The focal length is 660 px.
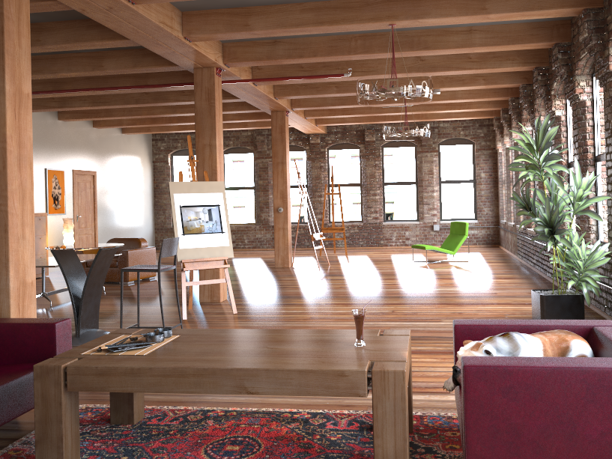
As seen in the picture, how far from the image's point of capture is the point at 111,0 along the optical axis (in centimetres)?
569

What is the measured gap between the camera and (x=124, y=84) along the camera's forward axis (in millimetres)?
10384

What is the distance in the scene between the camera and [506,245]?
15442 millimetres

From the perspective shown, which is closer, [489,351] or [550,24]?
[489,351]

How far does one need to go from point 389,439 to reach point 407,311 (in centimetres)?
482

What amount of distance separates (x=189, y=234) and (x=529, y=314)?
3916 millimetres

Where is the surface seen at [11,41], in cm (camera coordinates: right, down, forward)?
(-195, -125, 437)

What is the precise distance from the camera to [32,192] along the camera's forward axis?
461 cm

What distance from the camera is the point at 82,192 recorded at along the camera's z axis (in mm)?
14800

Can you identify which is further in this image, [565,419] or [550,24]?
[550,24]

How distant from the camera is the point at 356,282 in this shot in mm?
10430

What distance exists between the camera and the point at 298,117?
14.1m

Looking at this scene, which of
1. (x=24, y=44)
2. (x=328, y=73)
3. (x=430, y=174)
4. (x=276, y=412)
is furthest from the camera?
(x=430, y=174)

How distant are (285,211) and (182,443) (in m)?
9.53

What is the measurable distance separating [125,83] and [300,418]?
25.6ft

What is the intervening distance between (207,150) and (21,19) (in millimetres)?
4256

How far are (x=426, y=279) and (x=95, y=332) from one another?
5657 millimetres

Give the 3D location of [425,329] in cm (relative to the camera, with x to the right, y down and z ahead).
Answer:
(118, 98, 659)

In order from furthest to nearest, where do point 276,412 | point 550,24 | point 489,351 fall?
point 550,24 > point 276,412 > point 489,351

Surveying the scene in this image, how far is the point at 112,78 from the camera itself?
1041cm

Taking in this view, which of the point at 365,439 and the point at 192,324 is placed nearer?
the point at 365,439

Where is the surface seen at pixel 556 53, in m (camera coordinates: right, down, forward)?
(3.02, -2.12, 7.85)

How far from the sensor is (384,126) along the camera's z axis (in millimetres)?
11061
